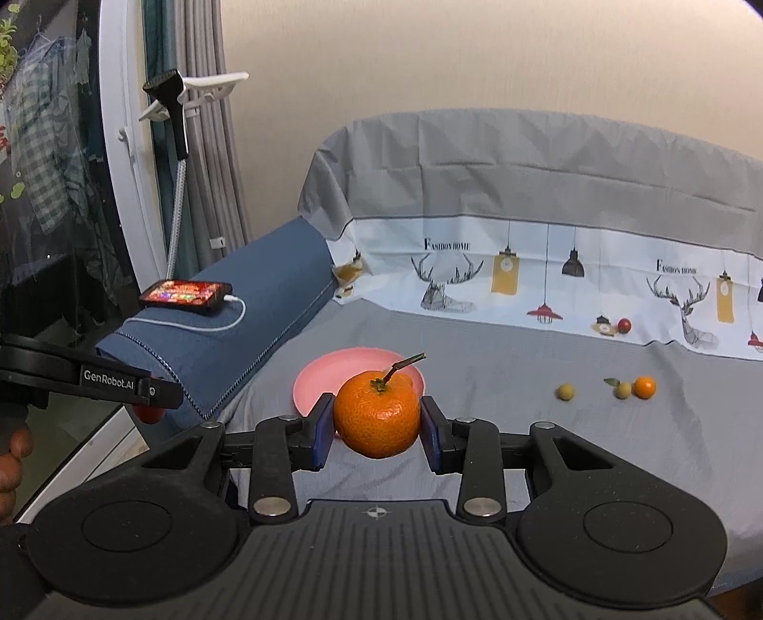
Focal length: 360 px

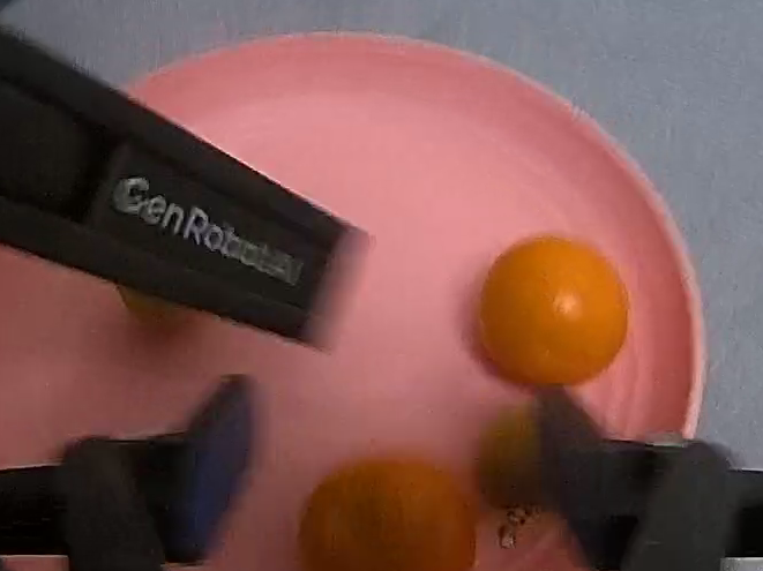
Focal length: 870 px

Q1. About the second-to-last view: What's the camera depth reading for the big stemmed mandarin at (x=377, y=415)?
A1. 120 mm

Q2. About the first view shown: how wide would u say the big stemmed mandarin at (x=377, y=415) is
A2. 31 mm

